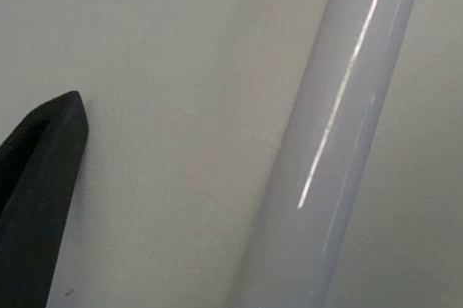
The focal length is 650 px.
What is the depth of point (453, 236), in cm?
12.8
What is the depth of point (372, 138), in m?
0.131
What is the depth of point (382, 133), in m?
0.132
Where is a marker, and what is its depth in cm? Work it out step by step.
Position in the image: (305, 212)
Edge pixels: (288, 124), (369, 148)
Size in pixels = sqrt((369 - 288)^2 + (148 - 124)^2) = 84 px
Real size: about 1.7 cm
Depth = focal length * real size / size in pixels = 650 * 1.7 / 84 = 13.2 cm
